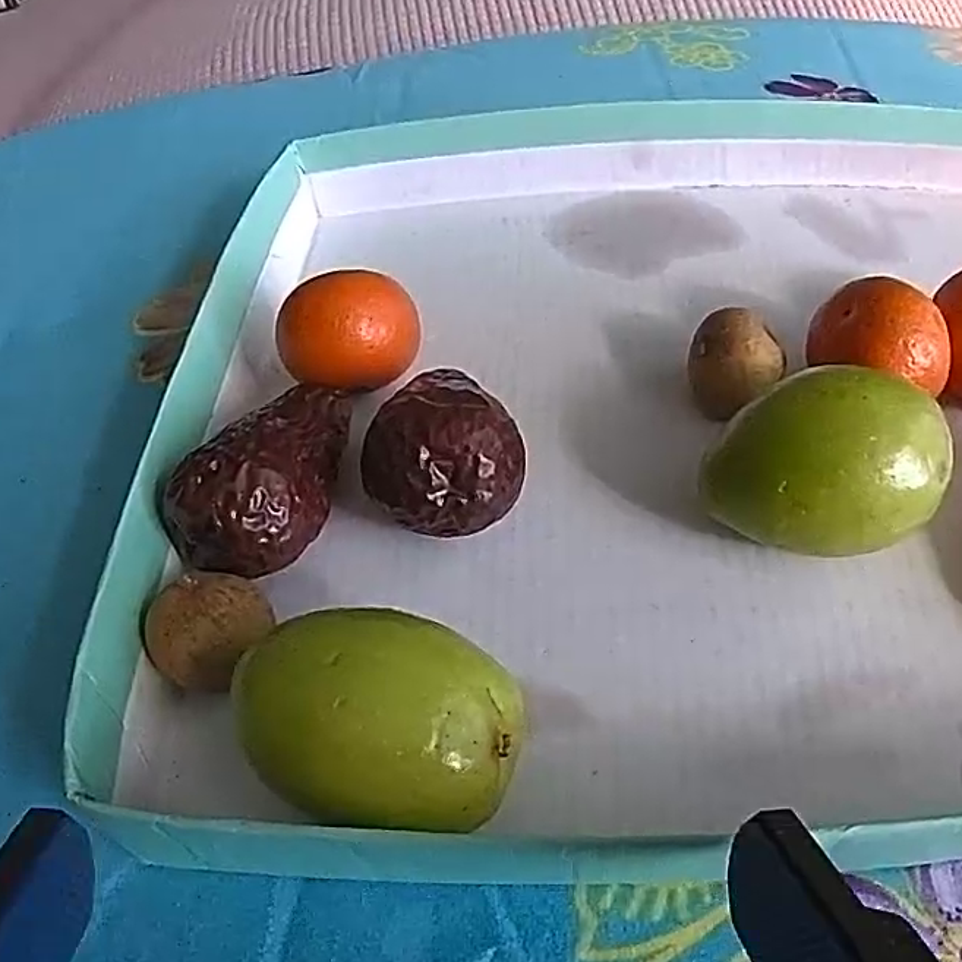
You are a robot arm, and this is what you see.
To pick up the green fruit located at (372, 718), how wide is it across (centimeters)? 4.8
Which has more distance from the camera: the tray or the green fruit located at (372, 718)? tray
Q: distance between the tray located at (705, 678) and the green fruit located at (372, 718) (centimeters)? 7.1
What's the distance from my viewpoint to the small brown fruit located at (738, 360) (centimeters)? 19.3
